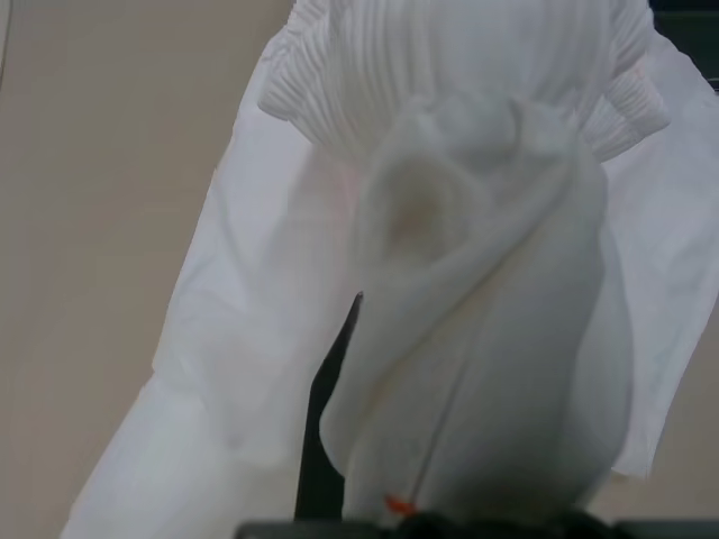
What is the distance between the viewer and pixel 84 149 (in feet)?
0.990

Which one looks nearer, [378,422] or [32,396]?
[378,422]

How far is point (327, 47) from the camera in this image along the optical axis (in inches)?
3.94

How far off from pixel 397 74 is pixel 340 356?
0.178 feet

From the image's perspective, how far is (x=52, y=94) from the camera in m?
0.330

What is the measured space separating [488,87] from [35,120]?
0.366 metres

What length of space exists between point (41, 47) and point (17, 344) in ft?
0.833

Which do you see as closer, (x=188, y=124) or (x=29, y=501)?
(x=29, y=501)

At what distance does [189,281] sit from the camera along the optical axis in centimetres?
19.7

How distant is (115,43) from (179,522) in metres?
0.349

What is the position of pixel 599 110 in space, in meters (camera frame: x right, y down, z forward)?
(0.051, -0.033, 0.093)

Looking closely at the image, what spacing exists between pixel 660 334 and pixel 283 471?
0.150 metres

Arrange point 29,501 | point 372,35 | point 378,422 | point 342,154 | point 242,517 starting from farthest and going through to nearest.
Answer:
1. point 29,501
2. point 242,517
3. point 342,154
4. point 372,35
5. point 378,422

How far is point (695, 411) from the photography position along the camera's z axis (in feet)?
0.624

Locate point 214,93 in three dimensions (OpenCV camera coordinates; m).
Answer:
(-0.099, -0.120, 0.304)

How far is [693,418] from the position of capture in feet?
0.621

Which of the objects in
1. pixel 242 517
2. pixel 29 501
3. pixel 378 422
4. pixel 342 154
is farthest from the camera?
pixel 29 501

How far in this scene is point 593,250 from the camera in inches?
2.38

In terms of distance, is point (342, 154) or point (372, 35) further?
point (342, 154)

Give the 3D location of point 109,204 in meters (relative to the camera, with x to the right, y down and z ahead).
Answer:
(-0.158, -0.040, 0.279)

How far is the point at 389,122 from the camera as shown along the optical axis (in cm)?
9.2

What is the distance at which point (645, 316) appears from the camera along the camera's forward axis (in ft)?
0.540

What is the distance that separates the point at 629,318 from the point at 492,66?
12.4 centimetres
